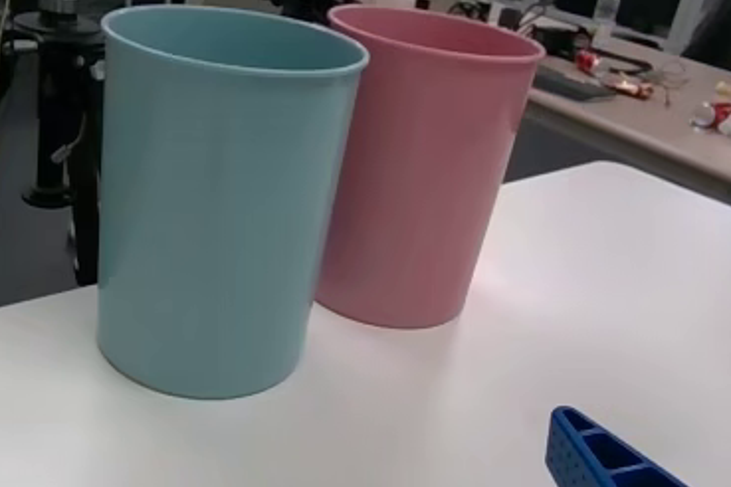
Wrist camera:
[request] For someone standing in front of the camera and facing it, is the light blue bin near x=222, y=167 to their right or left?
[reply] Right
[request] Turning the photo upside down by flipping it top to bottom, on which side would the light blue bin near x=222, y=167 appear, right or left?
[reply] Left
